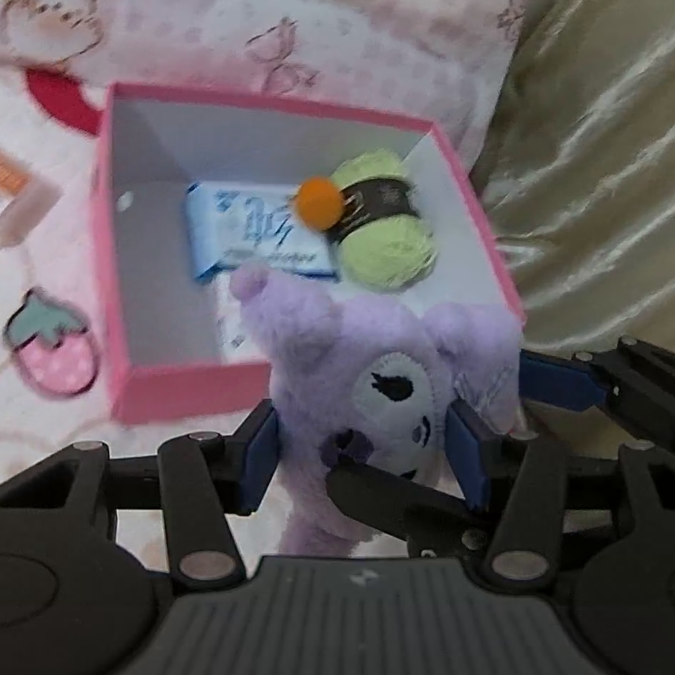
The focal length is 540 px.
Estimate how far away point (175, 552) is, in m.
0.063
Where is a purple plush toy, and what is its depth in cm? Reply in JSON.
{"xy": [367, 376], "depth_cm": 13.2}
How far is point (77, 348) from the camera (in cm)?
32.6
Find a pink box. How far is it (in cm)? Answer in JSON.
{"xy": [165, 141], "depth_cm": 37.8}
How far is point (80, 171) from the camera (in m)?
0.384
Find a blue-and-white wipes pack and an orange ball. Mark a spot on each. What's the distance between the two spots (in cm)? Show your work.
Blue-and-white wipes pack: at (237, 225), depth ≈ 40.8 cm
Orange ball: at (320, 202), depth ≈ 42.5 cm
Offset across the image ≈ 6.7 cm
Depth offset = 42.5 - 40.8 = 1.7 cm
Straight-line distance = √(offset across the image² + depth offset²) = √(6.7² + 1.7²) = 6.9 cm
